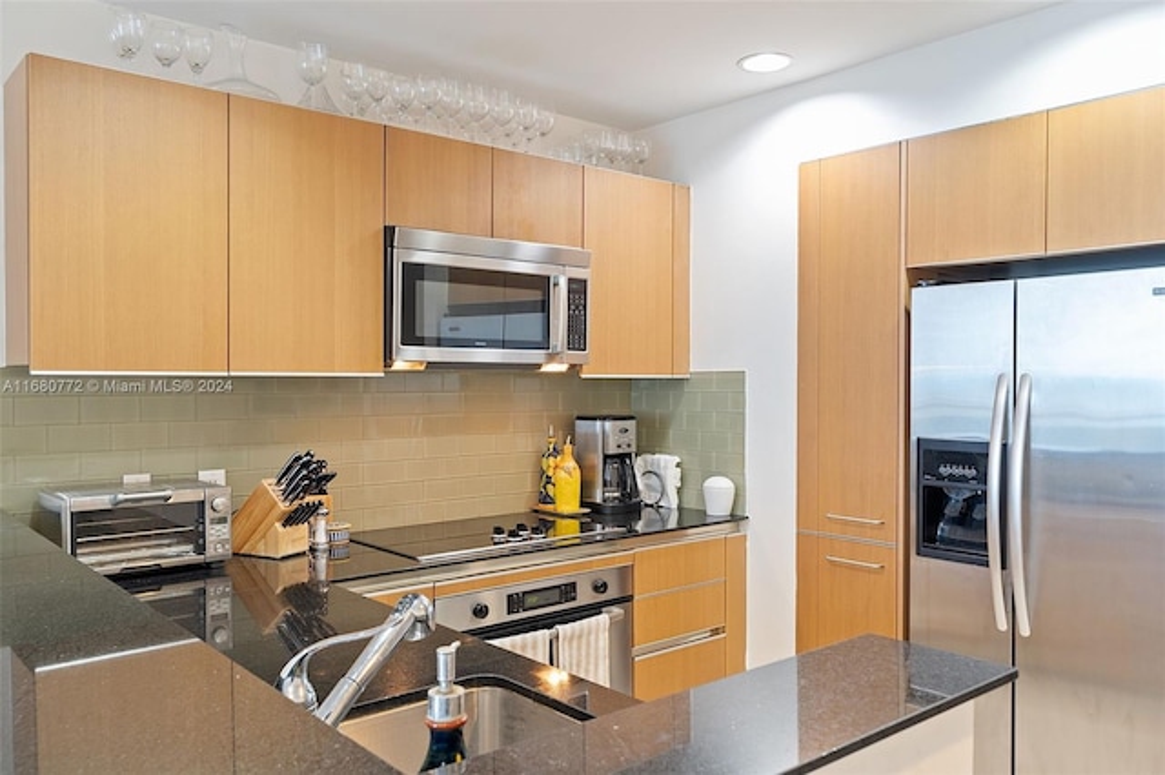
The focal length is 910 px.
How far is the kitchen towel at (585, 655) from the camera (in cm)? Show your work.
Edge pixels: (602, 613), (602, 686)
Actual size ≈ 24.3 cm
Size in the image = 686 − 613 = 73 px
Distance = focal length × actual size / size in the image = 910 × 24.3 / 73 = 302.9 cm
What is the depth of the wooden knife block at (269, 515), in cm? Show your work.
Edge pixels: (236, 511), (330, 511)
Actual size ≈ 27.7 cm
Size in the image = 330 − 236 = 94 px
Distance = focal length × actual size / size in the image = 910 × 27.7 / 94 = 268.2 cm
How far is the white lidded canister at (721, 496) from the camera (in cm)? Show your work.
Edge pixels: (719, 475), (719, 517)
Actual size ≈ 16.6 cm
Size in the image = 517 − 475 = 42 px
Distance = focal length × actual size / size in the image = 910 × 16.6 / 42 = 359.7 cm
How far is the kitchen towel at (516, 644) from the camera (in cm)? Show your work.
Edge pixels: (488, 643), (551, 647)
Actual size ≈ 20.0 cm
Size in the image = √((551 − 488)² + (647 − 643)²) = 63 px
Distance = focal length × actual size / size in the image = 910 × 20.0 / 63 = 288.9 cm
